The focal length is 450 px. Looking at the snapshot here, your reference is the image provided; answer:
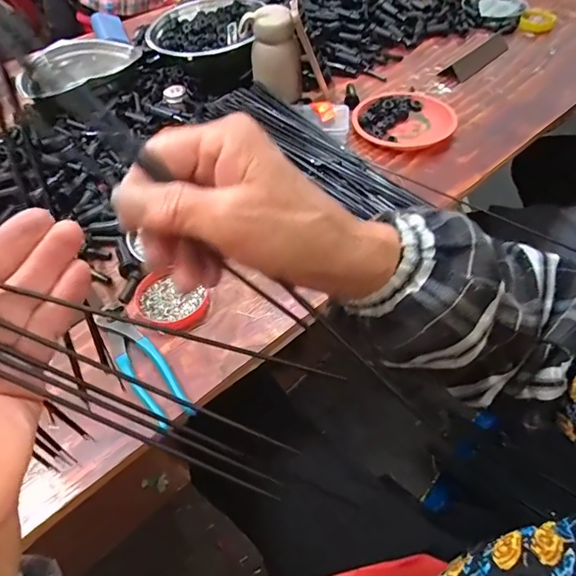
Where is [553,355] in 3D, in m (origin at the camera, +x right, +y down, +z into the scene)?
(0.156, 0.040, 0.267)

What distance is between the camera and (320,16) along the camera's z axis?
90.1 centimetres

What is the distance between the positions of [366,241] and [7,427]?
0.181m

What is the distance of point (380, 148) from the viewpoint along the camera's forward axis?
26.97 inches

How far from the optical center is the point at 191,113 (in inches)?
30.57

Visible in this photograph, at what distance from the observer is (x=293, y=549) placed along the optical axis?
55.4 centimetres

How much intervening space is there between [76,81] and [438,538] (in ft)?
2.911

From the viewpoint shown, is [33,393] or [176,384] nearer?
[33,393]

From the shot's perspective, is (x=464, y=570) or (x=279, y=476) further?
(x=279, y=476)

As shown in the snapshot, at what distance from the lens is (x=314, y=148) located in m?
0.620

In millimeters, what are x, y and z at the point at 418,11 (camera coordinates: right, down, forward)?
(277, -587, 962)

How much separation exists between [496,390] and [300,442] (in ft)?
1.070

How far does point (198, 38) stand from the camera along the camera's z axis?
83.4 centimetres

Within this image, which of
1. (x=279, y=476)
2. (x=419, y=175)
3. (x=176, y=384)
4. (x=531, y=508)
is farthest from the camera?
(x=531, y=508)

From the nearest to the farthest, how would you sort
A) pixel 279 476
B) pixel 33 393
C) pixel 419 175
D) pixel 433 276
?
1. pixel 33 393
2. pixel 433 276
3. pixel 279 476
4. pixel 419 175

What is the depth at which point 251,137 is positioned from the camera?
20.9 cm

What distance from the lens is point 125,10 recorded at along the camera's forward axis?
5.868 feet

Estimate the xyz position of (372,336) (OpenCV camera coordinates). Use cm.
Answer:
(4.9, 2.8, 26.4)

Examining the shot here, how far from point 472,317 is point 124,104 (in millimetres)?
727

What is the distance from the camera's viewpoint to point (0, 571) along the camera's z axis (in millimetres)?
175

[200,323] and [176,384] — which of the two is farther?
[200,323]

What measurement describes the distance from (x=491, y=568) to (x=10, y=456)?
243 millimetres

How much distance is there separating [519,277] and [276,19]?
580mm
